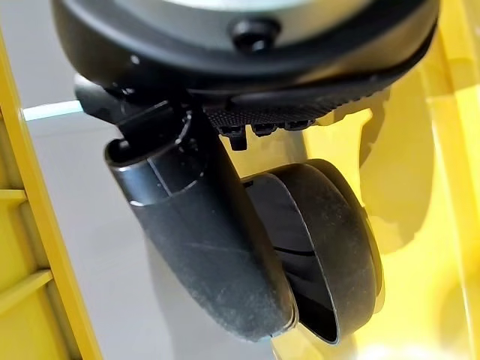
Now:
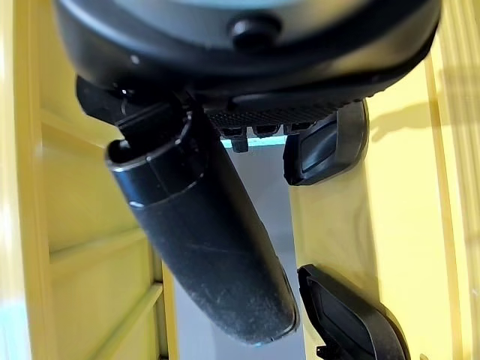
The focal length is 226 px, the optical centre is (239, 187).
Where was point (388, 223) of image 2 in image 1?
hidden
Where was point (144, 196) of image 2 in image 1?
on the gripper
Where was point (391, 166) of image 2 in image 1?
out of view
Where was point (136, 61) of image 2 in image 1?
on the gripper
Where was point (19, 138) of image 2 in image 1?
out of view
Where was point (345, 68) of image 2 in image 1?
on the gripper
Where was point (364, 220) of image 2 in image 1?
hidden
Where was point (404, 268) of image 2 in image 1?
hidden
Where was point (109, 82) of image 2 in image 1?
on the gripper
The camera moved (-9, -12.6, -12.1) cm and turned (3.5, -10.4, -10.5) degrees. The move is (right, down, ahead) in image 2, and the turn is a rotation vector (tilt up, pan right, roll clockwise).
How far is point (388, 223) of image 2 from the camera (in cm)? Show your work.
Same point in image 1: hidden, so can't triangulate
Estimated depth: about 26.7 cm
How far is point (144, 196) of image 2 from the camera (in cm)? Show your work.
Same point in image 1: it moves with the camera, so can't triangulate
Estimated depth: about 5.6 cm
